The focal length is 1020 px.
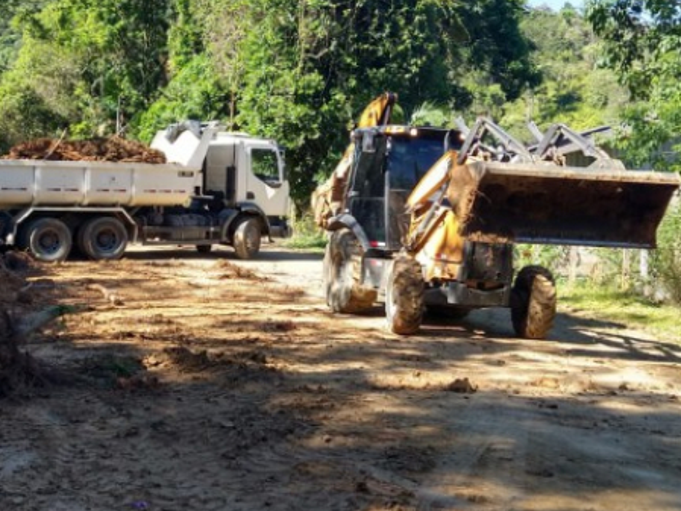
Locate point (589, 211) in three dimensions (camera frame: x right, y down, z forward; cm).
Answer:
(247, -45, 1082)

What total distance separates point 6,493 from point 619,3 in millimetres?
15238

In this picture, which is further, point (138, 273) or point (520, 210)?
point (138, 273)

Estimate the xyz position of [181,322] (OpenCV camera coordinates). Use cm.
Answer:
(-191, 80, 1210)

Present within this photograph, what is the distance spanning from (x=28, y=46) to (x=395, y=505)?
31.8m

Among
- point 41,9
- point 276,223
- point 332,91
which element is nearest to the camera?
point 276,223

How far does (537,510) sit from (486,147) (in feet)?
21.2

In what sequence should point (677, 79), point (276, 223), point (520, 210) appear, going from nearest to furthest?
1. point (520, 210)
2. point (677, 79)
3. point (276, 223)

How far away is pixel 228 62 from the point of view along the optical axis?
28363 mm

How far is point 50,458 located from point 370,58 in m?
23.5

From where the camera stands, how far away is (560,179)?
34.5 ft

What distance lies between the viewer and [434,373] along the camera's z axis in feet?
31.4

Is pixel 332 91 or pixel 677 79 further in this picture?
pixel 332 91

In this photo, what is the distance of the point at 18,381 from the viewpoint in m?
7.55

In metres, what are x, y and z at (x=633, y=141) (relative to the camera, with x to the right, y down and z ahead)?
(4.26, -1.69, 15.91)

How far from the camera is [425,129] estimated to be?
1321 centimetres

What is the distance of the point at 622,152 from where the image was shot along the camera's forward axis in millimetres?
16398

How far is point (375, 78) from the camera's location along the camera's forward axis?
2847 centimetres

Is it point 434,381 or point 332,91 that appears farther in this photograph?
point 332,91

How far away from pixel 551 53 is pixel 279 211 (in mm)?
46680

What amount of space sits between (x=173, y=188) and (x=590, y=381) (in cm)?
1192

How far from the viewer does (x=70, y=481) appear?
18.5 feet

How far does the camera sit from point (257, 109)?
90.7 feet
